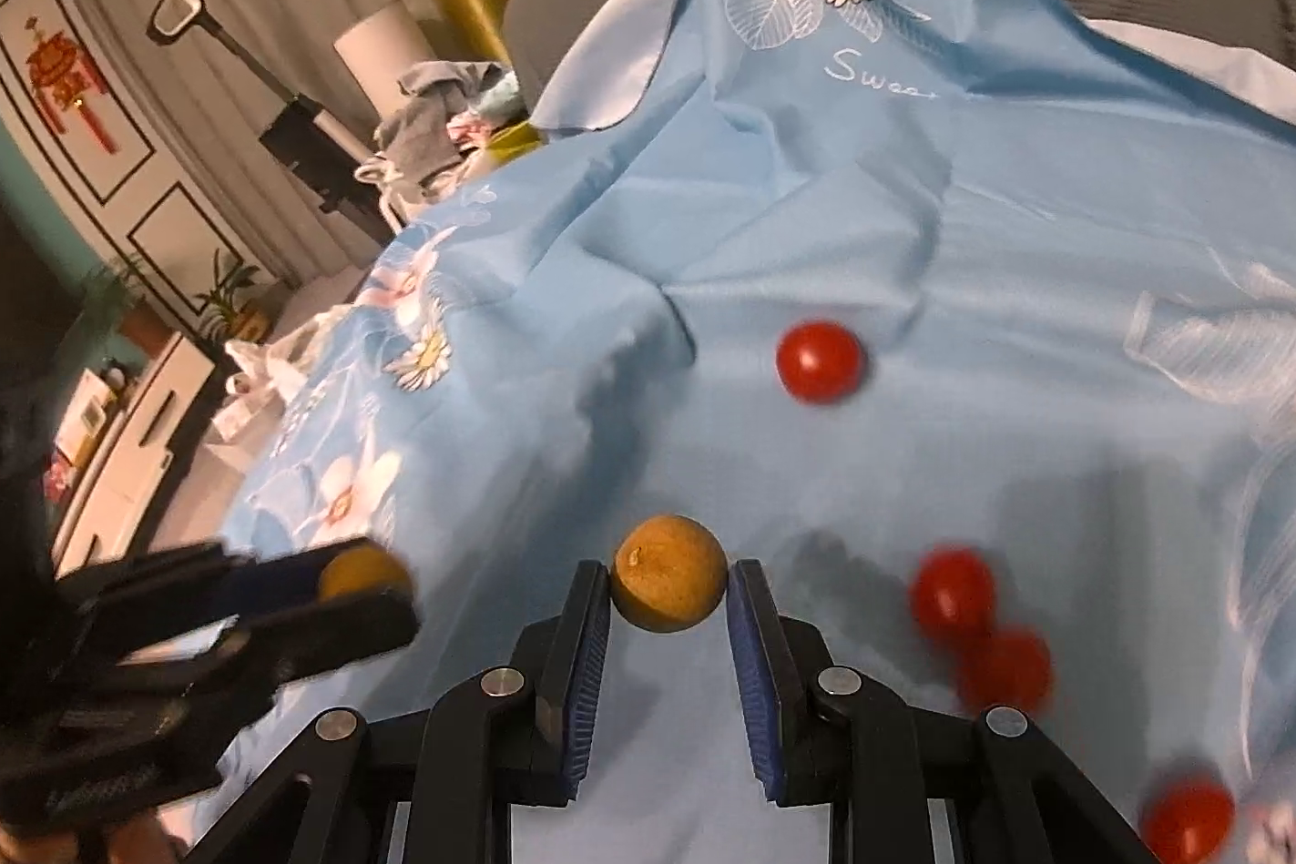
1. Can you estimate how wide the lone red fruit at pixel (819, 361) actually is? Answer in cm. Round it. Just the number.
3
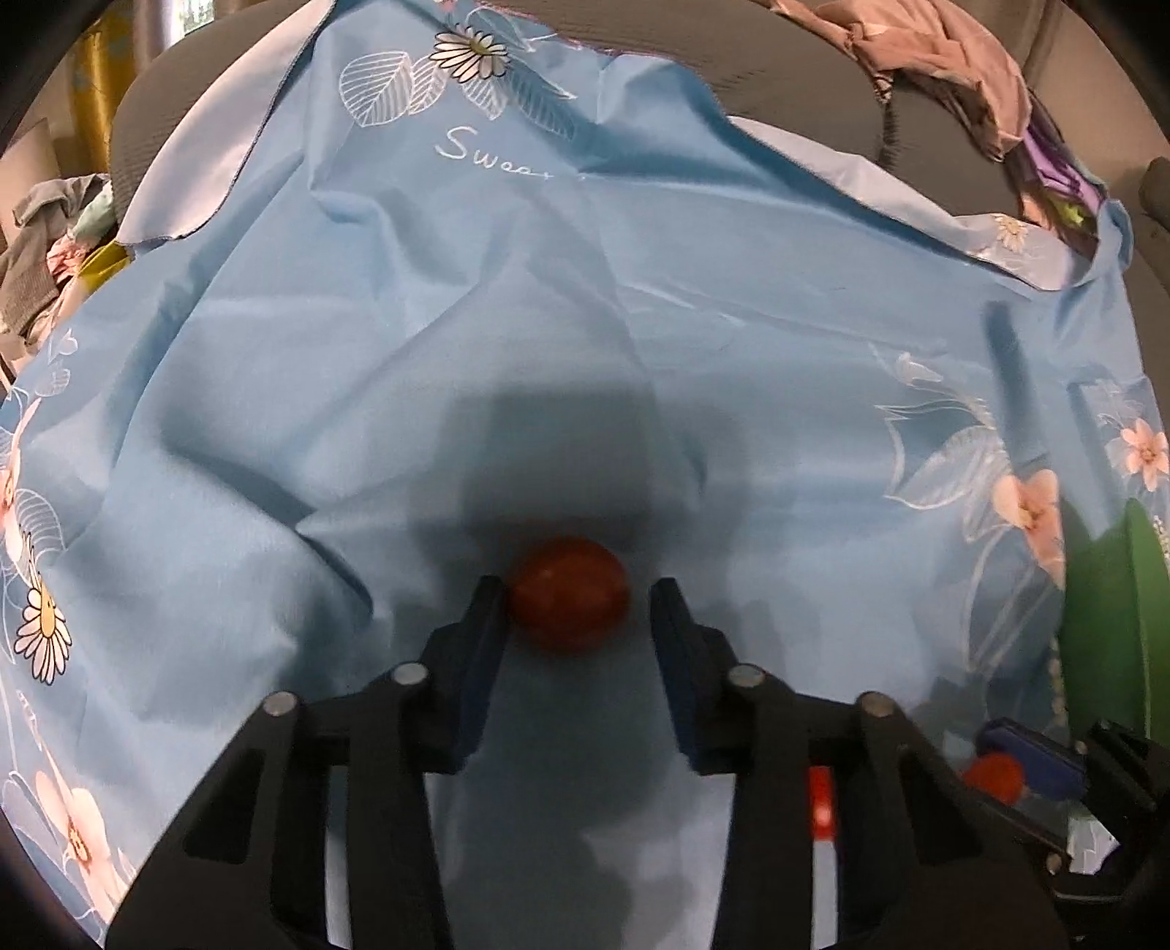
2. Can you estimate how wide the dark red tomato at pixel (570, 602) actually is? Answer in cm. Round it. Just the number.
3
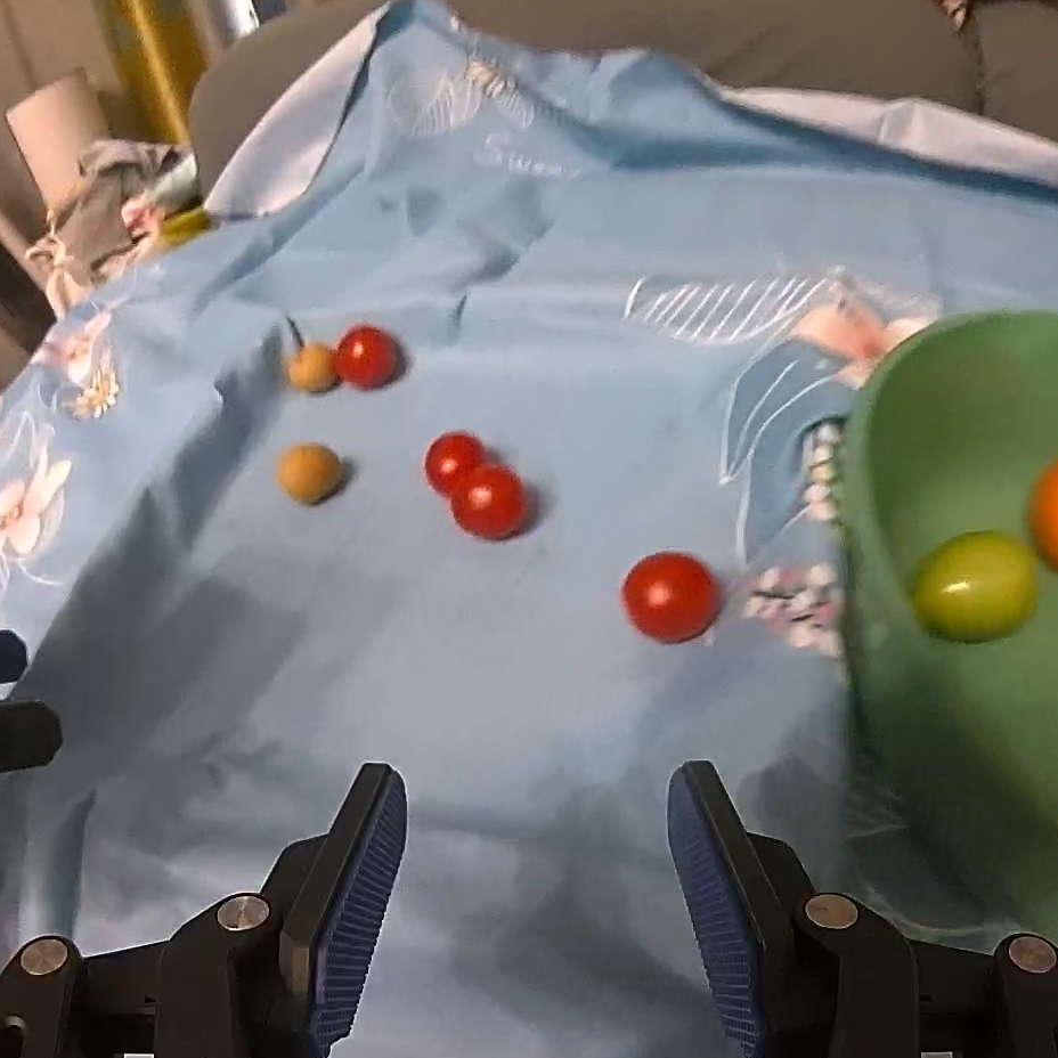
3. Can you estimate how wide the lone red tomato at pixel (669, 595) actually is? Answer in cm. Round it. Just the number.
3
